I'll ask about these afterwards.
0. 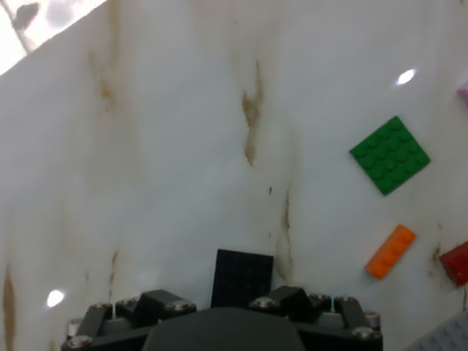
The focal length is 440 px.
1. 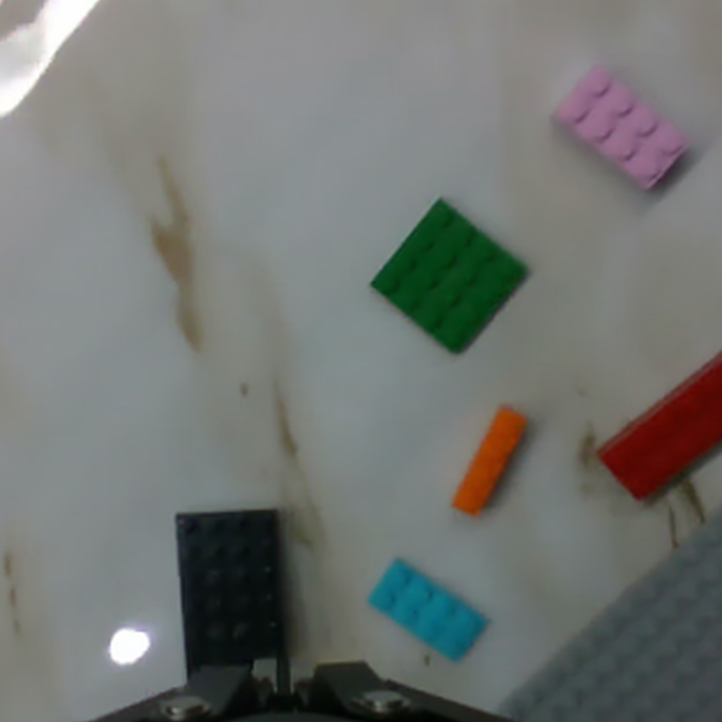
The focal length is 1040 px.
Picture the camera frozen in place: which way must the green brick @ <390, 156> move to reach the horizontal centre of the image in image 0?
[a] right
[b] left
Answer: [b] left
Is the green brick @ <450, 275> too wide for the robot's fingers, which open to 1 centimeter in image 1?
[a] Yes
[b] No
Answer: [a] Yes
